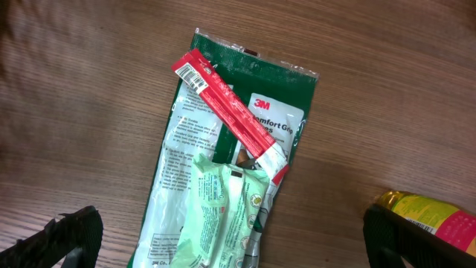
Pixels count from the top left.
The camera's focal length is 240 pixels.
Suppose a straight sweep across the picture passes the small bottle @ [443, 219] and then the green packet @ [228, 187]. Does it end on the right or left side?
left
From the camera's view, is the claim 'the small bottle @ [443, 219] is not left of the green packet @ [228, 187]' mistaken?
no
